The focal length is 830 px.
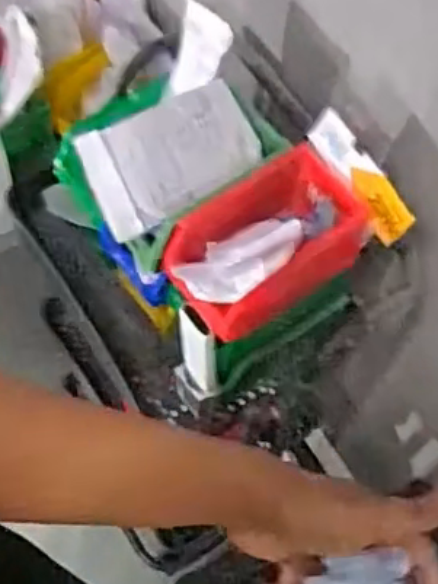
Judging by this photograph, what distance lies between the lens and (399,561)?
0.49 m

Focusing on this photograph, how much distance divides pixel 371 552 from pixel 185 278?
0.34 m

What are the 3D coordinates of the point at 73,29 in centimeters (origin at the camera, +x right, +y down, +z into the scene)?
(-19.4, -34.4, 113.5)

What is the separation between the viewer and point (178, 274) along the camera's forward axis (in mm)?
765

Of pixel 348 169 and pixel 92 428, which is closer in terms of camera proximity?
pixel 92 428

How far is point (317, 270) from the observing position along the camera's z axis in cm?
79.8

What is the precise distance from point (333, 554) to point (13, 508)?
0.20 metres

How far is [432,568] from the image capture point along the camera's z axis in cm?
51.9

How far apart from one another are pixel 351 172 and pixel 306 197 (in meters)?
0.05

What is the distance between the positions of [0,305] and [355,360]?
0.48 m

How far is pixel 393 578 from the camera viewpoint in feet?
1.59

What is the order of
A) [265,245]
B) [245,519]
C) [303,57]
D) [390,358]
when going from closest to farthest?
1. [245,519]
2. [265,245]
3. [303,57]
4. [390,358]

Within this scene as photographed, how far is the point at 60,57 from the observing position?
3.770ft

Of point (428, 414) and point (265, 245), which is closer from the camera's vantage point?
point (265, 245)

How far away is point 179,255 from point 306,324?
19.7 cm

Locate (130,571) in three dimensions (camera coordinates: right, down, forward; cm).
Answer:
(-15.6, 49.2, 140.6)

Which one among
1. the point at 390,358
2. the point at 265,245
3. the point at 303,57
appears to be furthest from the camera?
the point at 390,358

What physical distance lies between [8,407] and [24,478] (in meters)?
0.04

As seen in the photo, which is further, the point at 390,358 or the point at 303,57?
the point at 390,358

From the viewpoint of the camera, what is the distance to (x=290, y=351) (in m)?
0.93

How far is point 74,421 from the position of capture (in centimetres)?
50.0

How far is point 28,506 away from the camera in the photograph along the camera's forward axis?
496 mm

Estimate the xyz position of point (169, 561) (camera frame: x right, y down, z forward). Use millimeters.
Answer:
(-85, 469, 1394)
